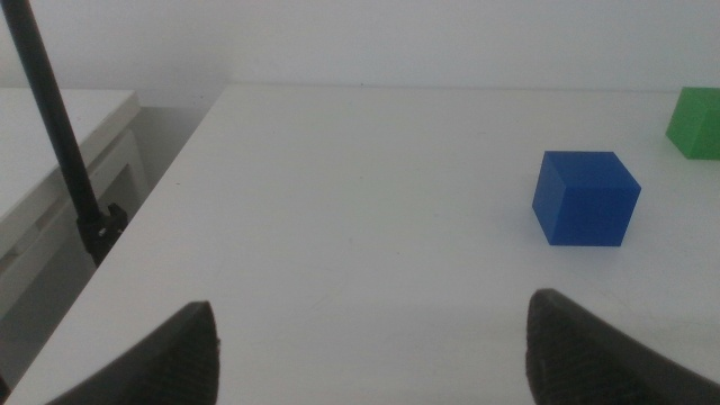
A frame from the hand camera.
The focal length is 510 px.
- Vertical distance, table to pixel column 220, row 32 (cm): 6
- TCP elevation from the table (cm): 14
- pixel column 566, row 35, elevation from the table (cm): 7
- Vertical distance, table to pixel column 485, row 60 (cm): 3
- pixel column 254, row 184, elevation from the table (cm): 0
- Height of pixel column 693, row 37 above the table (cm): 7
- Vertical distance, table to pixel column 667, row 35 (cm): 7
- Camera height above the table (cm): 23
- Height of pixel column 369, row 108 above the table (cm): 0
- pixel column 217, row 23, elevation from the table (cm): 7
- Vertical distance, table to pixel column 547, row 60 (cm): 4
